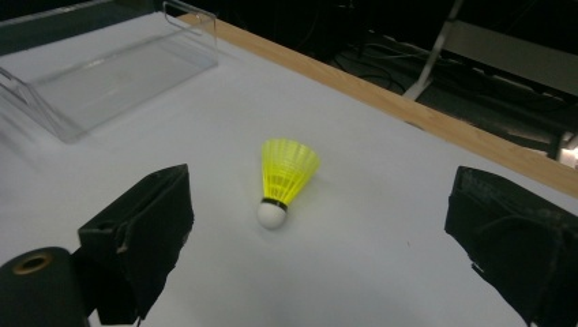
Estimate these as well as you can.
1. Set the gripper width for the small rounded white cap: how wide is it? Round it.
0.03m.
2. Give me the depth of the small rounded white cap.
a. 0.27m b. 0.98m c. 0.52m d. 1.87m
a
